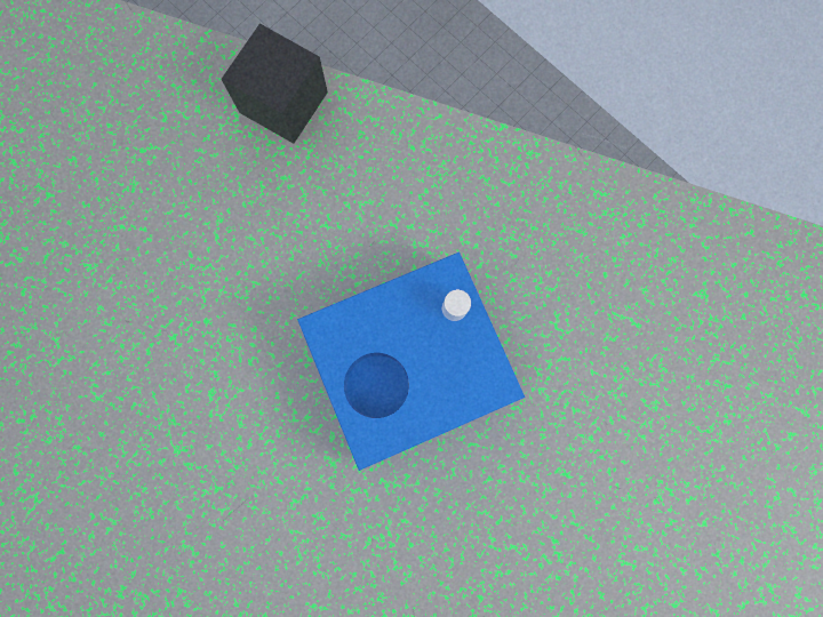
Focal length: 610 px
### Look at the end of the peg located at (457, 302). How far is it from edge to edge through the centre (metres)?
0.011

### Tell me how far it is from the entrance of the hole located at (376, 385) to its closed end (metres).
0.017

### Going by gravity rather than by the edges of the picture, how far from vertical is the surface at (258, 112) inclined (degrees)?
0

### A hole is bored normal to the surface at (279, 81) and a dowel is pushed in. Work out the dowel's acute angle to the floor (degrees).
90

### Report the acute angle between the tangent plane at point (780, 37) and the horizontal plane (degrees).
0

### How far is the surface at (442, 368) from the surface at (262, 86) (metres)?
0.155

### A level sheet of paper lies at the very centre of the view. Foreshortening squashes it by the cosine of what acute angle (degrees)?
9

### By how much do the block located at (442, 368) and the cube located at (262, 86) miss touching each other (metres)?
0.092

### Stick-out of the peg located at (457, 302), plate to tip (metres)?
0.015

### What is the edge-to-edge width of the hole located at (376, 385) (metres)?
0.028

